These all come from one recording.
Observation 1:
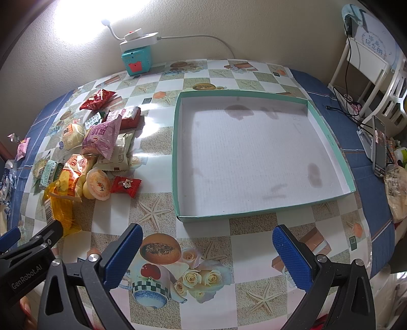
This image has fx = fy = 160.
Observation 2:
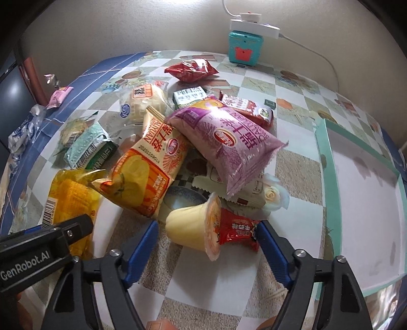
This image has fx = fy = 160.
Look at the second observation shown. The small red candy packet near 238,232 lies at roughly 117 millimeters from the camera.
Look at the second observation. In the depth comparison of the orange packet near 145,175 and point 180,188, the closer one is the orange packet near 145,175.
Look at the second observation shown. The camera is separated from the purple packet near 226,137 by 105 millimeters.
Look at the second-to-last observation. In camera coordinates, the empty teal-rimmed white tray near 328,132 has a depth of 233 millimeters.
